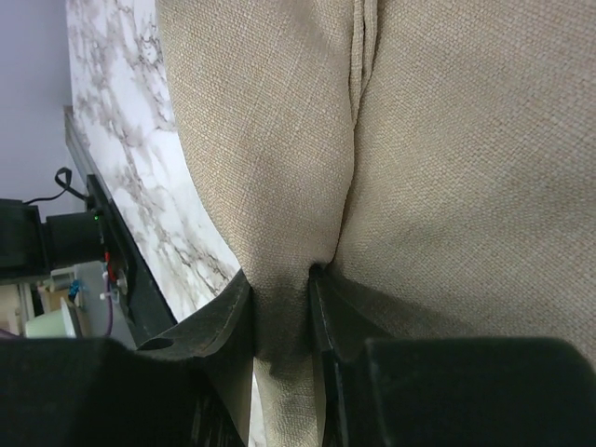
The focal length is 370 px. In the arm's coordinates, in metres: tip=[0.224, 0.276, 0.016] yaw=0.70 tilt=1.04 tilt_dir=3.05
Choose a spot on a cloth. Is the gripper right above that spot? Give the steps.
Cloth: at (404, 143)
Spot straight below the gripper: (297, 270)
Gap right in the image ≈ 0.047 m
Gap up in the image ≈ 0.052 m
Image right, in the arm's axes = (cos(yaw), sin(yaw)) = (cos(0.70), sin(0.70)) = (0.765, 0.644)
Image up, in the arm's axes = (-sin(yaw), cos(yaw)) = (-0.644, 0.765)
Move = gap right × image right + gap up × image up = 0.047 × (0.765, 0.644) + 0.052 × (-0.644, 0.765) = (0.002, 0.070) m
New position = tip + move = (0.224, 0.276) + (0.002, 0.070) = (0.226, 0.346) m
Distance to move = √(0.002² + 0.070²) = 0.070 m
Lined up (within 0.02 m)? 0.070 ≥ 0.02, so no
